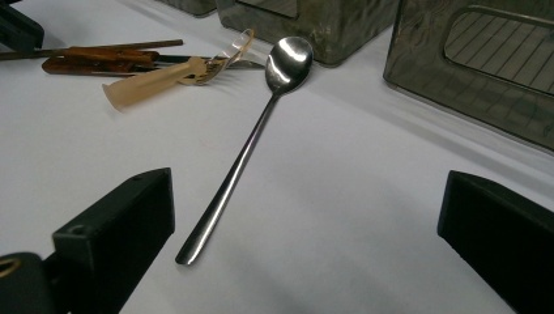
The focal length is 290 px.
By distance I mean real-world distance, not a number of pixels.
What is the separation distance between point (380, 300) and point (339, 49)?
17.5 cm

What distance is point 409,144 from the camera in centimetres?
17.0

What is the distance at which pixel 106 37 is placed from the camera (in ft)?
1.036

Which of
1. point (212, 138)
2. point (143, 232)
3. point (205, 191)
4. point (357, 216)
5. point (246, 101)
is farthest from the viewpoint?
point (246, 101)

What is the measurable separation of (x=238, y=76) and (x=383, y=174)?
0.141m

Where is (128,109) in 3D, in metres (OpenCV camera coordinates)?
(-0.118, -0.038, 0.225)

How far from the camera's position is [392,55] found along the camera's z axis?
189mm

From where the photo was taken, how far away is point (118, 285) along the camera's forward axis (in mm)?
65

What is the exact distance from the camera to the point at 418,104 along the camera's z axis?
19.1 centimetres

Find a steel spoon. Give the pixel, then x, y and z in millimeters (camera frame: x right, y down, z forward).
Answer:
[261,124], at (-10, -22, 194)

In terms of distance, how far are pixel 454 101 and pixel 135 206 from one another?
187mm

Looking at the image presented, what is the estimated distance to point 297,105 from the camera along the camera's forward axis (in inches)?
8.01

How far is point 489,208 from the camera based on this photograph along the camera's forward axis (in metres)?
0.068

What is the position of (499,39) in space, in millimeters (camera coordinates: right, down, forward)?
(176, -92, 223)

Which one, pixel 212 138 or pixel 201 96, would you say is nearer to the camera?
pixel 212 138

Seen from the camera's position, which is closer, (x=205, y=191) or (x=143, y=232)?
(x=143, y=232)

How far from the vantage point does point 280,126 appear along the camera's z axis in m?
0.192

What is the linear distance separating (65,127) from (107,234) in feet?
0.679
